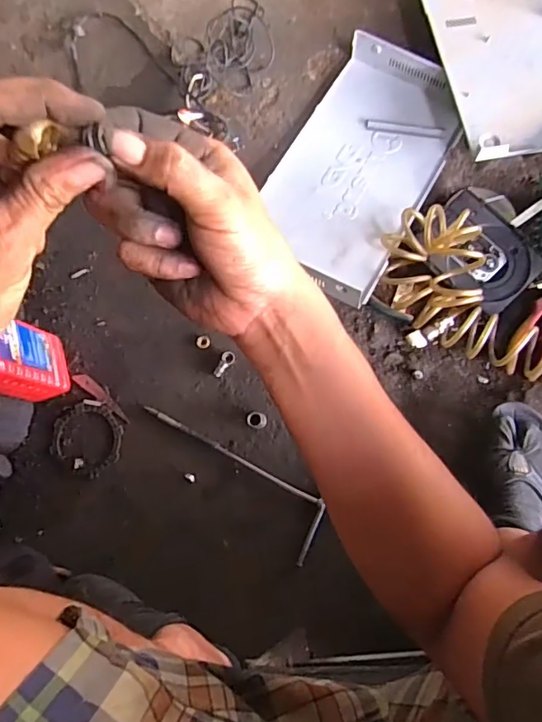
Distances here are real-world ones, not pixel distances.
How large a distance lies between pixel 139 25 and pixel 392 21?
0.452 m

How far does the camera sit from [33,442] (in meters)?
0.848

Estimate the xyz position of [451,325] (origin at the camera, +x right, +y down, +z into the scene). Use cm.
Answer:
(28.1, -5.4, 76.8)

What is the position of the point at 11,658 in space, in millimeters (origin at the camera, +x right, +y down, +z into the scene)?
(-145, 169, 310)

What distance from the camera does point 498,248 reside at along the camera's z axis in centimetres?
75.7

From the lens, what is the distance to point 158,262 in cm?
29.9

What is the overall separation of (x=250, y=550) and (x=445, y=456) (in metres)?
0.315

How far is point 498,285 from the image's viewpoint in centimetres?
74.6

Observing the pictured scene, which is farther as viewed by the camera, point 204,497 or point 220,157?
point 204,497

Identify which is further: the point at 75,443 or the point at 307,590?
the point at 75,443

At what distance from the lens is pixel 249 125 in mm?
878

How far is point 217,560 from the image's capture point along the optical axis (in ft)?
2.522

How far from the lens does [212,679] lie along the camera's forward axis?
0.401m

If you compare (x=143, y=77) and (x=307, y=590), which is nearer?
(x=307, y=590)

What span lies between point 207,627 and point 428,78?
0.925 m

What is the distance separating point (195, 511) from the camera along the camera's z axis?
78.3 cm

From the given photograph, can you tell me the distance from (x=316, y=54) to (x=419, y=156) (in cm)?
27.3

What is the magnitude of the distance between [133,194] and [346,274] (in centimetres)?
52.2

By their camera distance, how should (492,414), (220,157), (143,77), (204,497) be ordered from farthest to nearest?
(143,77) > (204,497) > (492,414) > (220,157)

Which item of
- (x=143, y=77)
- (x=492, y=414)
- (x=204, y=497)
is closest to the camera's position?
(x=492, y=414)

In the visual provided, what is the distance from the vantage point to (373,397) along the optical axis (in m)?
0.342

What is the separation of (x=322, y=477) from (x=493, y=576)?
129 millimetres

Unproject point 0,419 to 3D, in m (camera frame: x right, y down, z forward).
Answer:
(-0.389, 0.085, 0.797)
